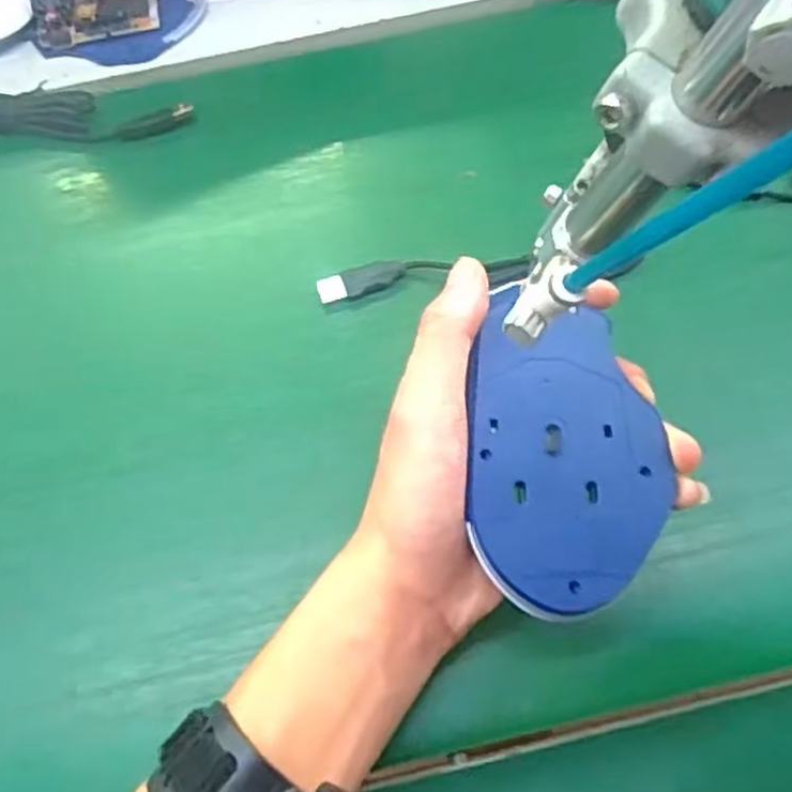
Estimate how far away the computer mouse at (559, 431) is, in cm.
28.7
